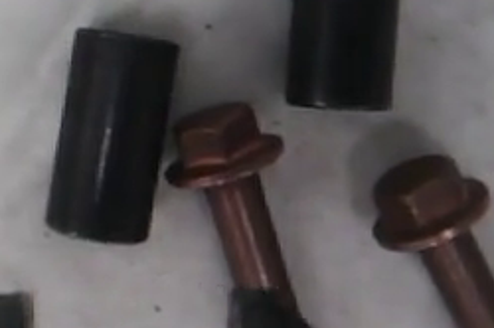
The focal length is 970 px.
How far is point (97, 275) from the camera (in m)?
0.179
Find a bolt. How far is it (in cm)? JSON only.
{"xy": [224, 149], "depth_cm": 16.6}
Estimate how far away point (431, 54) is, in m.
0.184
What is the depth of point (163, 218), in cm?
18.0
